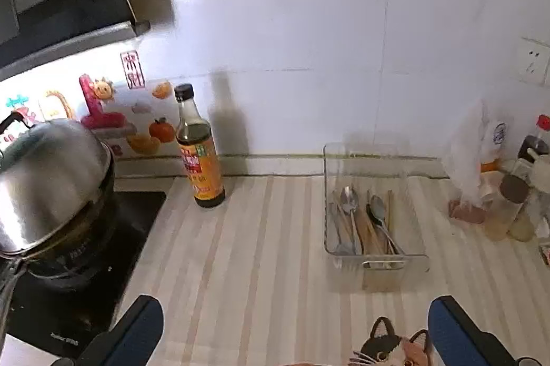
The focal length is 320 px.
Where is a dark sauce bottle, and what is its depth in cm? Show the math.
Pixel: (199, 149)
Edge pixels: (179, 150), (214, 141)
Span in pixels = sqrt((214 - 179)**2 + (150 - 141)**2) = 36 px
Real span ~ 6.0 cm
Depth = focal length * real span / span in pixels = 320 * 6.0 / 36 = 53.3 cm
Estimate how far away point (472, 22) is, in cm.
42.7
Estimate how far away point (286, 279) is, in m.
0.49
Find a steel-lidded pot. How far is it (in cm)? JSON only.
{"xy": [44, 189], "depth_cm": 37.3}
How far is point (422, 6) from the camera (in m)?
0.42
